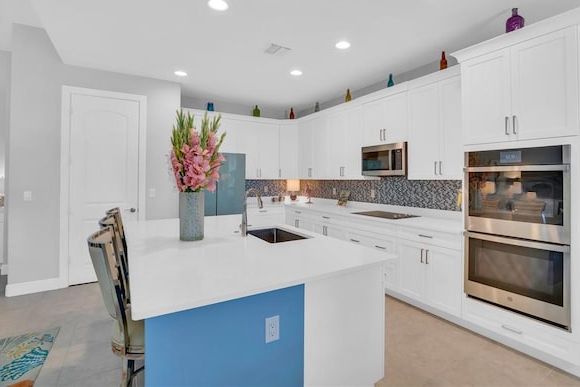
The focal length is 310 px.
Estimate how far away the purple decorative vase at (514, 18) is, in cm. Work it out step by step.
Edge pixels: (514, 7), (514, 30)
True size: about 18.1 cm
Size in pixels = 30 - 7 = 23 px
Distance = focal length * true size / size in pixels = 310 * 18.1 / 23 = 244.0 cm
